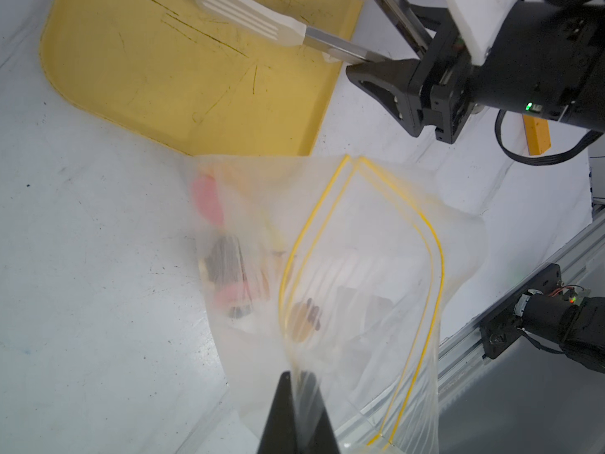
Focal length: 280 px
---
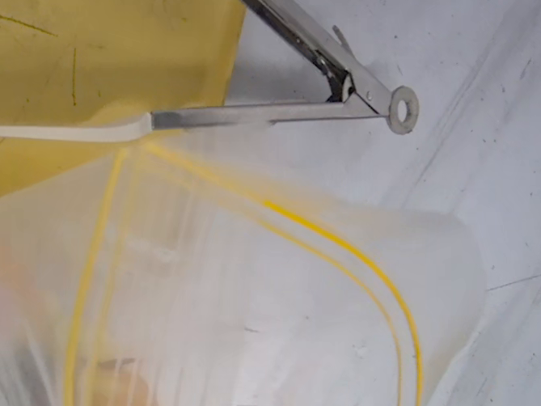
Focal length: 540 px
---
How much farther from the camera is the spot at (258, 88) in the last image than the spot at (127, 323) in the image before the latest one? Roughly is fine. 7 cm
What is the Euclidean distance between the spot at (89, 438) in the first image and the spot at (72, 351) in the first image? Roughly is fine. about 8 cm
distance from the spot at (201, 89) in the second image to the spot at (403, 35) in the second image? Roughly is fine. about 14 cm
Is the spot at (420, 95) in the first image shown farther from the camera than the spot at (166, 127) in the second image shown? no
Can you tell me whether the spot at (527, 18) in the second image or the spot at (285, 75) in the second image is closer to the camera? the spot at (285, 75) in the second image
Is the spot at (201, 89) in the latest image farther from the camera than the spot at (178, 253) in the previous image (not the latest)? yes
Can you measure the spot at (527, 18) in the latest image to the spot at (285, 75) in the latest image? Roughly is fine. about 18 cm
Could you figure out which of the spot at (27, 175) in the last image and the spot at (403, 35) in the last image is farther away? the spot at (403, 35) in the last image
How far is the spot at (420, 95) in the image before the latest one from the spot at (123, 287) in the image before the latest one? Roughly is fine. about 27 cm
